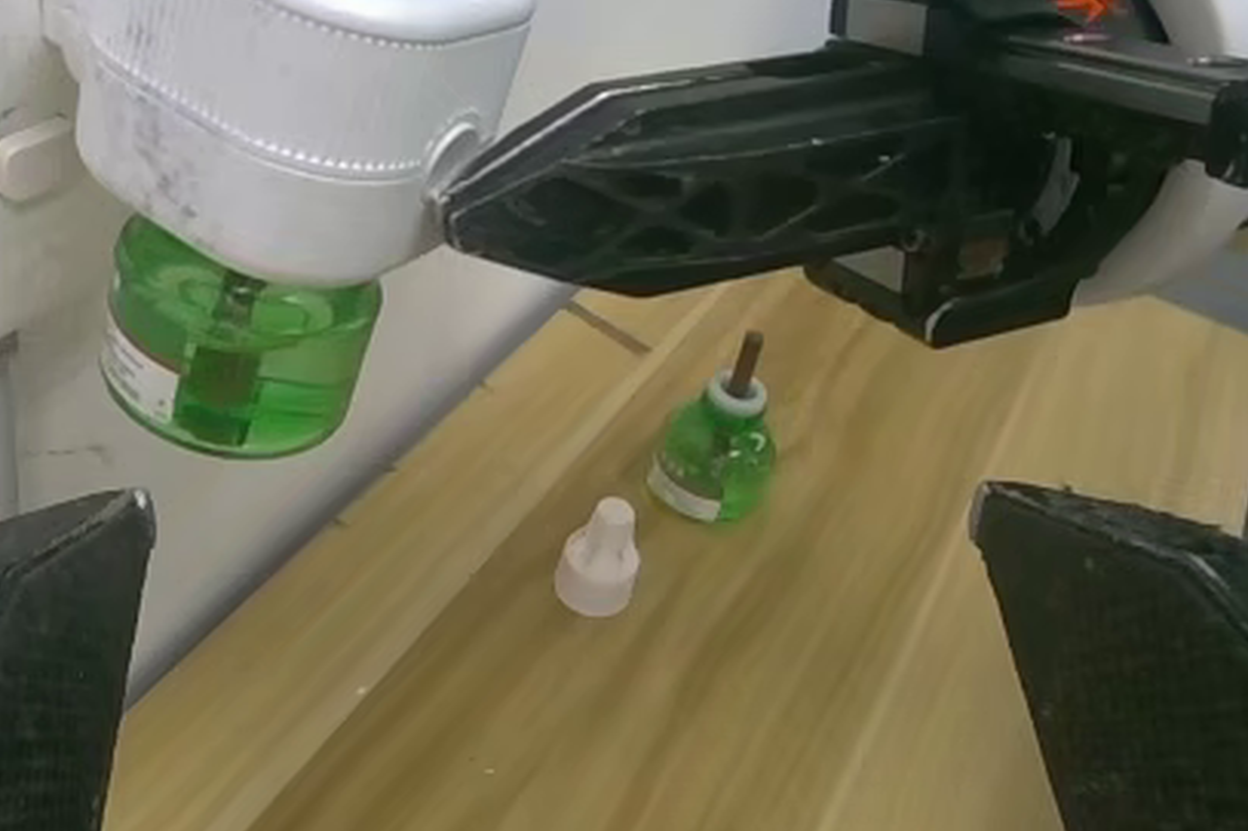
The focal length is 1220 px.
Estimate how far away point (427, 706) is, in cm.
38.3
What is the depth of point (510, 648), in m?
0.402
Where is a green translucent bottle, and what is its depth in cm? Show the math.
Position in the image: (228, 363)
Edge pixels: (113, 319), (355, 386)
Apparent span = √((355 - 113)² + (386 - 319)²) = 251 px
Physical span ≈ 3.8 cm
Distance = focal length · physical span / apparent span = 1220 · 3.8 / 251 = 18.5 cm
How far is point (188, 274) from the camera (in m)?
0.171
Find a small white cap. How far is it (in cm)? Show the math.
Position in the image: (602, 562)
Edge pixels: (582, 615), (625, 500)
Apparent span = √((625 - 582)² + (615 - 500)²) = 123 px
Physical span ≈ 4.2 cm
Distance = focal length · physical span / apparent span = 1220 · 4.2 / 123 = 41.7 cm
